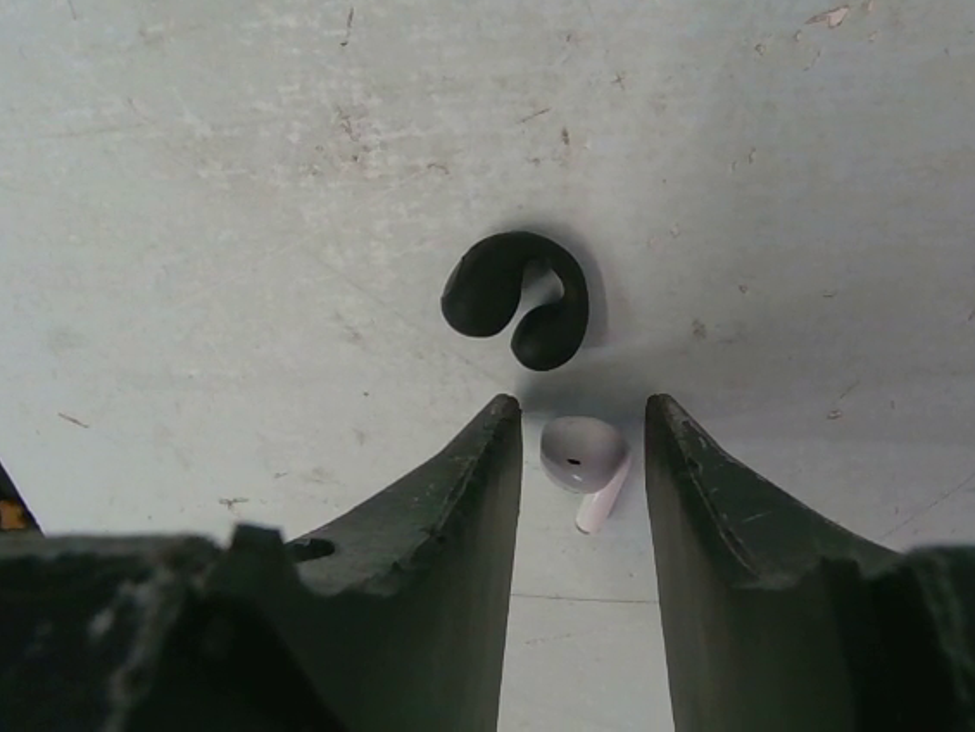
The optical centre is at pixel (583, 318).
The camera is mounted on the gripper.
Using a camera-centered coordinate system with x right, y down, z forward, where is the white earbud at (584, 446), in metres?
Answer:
(0.000, 0.026, 0.150)
